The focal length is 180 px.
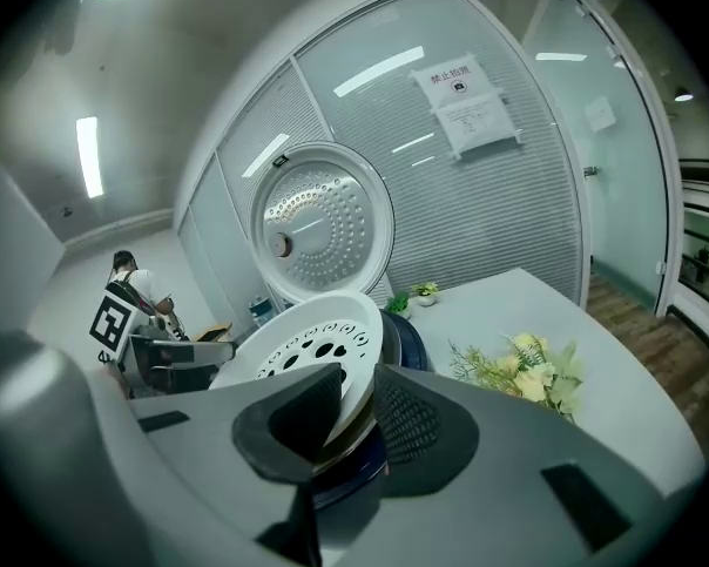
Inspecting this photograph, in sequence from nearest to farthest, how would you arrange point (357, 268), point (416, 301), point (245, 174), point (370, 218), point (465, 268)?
point (370, 218)
point (357, 268)
point (416, 301)
point (465, 268)
point (245, 174)

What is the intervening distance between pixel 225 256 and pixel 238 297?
51.8cm

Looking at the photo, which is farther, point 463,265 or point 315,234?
point 463,265

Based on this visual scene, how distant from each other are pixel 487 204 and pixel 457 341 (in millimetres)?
683

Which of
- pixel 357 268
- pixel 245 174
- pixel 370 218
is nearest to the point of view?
pixel 370 218

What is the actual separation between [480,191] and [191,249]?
11.323 feet

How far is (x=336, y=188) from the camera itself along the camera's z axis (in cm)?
23.7

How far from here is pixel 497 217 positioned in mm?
668

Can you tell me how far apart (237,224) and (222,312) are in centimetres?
170.8

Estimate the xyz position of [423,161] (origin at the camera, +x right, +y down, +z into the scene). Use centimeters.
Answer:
(32.5, -57.3, 69.9)

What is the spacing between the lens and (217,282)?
81.36 inches

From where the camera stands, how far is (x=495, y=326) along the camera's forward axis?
0.363 metres

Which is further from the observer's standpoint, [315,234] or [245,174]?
[245,174]

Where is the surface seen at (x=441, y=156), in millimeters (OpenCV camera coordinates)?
(405, -581, 656)

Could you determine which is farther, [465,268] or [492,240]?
[465,268]

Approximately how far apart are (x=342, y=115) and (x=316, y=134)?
0.621ft

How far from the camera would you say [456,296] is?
569 millimetres

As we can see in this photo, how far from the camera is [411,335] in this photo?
0.161 meters

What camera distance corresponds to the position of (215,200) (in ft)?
4.779

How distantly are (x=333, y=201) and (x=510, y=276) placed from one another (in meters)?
0.653

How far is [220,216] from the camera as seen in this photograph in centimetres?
151.3

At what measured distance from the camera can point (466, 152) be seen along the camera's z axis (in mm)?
602

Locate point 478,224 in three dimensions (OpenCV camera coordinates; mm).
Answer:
(592, -276, 719)
